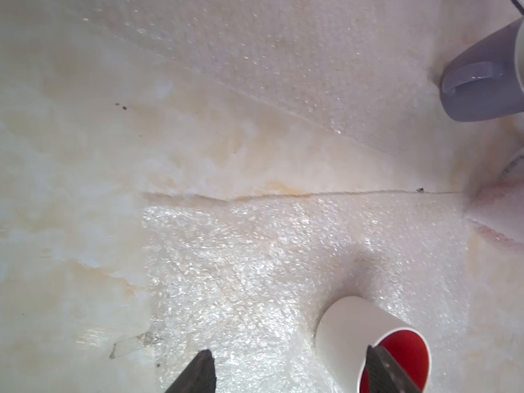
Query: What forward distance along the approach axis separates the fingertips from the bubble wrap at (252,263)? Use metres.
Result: about 0.15 metres
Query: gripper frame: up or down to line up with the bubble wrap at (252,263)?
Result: down
